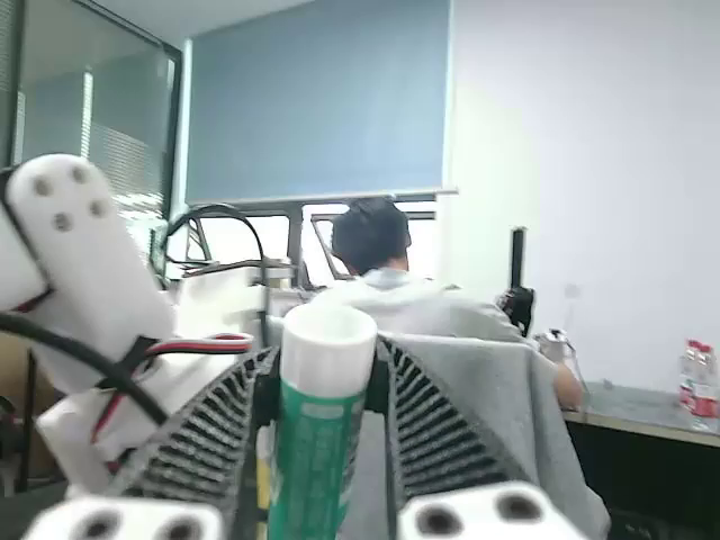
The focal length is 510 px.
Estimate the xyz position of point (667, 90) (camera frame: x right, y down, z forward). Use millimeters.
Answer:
(1002, -550, 1633)

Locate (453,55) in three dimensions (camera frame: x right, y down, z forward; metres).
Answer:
(0.400, -0.826, 2.043)

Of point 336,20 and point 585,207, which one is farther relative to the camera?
point 336,20

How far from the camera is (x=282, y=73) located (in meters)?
2.501

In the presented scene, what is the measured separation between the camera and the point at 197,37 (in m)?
2.859

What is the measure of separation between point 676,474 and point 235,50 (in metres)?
2.595

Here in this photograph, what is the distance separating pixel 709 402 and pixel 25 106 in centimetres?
291.5

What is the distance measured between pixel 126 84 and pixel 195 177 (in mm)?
605

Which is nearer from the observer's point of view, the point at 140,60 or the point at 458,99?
the point at 458,99

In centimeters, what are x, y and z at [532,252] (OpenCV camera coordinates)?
(64.0, -3.7, 182.7)

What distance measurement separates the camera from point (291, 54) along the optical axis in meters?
2.483

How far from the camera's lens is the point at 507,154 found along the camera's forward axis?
1.894 m

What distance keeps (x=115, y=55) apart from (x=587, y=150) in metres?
2.384

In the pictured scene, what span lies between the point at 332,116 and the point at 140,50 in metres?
1.271

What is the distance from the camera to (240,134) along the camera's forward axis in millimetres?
2628

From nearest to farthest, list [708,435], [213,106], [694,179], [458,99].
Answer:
[708,435] → [694,179] → [458,99] → [213,106]

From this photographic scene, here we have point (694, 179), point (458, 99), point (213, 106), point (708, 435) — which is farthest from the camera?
point (213, 106)

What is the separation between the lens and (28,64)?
241.5 cm

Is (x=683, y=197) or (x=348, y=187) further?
(x=348, y=187)

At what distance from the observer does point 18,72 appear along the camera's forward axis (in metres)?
2.393

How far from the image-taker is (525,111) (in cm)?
187.1

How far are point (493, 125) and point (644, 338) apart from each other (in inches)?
35.69

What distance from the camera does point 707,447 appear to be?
125.4cm
